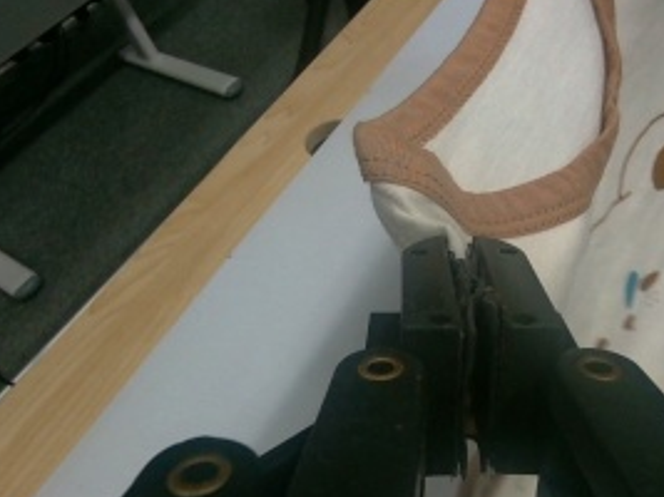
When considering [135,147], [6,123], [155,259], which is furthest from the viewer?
[6,123]

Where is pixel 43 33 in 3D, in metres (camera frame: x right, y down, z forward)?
(-0.808, -0.610, 1.675)

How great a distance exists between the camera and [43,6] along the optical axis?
1.655 m

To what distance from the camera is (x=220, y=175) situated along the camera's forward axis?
1.678ft

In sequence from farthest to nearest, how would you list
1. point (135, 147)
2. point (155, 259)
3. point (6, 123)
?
point (6, 123)
point (135, 147)
point (155, 259)

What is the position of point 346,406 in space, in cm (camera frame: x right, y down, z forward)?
(0.2, 1.9, 6.6)

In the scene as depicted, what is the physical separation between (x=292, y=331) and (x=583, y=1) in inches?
10.49

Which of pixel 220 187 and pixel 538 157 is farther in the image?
pixel 220 187

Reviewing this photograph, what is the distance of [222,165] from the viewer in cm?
51.8

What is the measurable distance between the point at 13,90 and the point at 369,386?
222.1cm

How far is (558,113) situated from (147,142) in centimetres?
160.7

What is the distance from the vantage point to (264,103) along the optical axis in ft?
5.269

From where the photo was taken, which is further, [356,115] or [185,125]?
[185,125]

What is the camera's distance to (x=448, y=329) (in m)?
0.079

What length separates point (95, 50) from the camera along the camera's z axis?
1996 mm

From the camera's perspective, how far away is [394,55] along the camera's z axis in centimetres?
55.1

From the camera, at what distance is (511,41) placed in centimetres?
14.7

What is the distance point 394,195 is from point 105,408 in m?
0.319

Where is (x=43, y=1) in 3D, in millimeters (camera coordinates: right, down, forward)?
(-795, -691, 1653)

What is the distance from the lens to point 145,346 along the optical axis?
419 millimetres

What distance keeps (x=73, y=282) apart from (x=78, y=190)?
318 mm

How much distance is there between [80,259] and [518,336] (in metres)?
1.479

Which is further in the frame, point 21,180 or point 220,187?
point 21,180
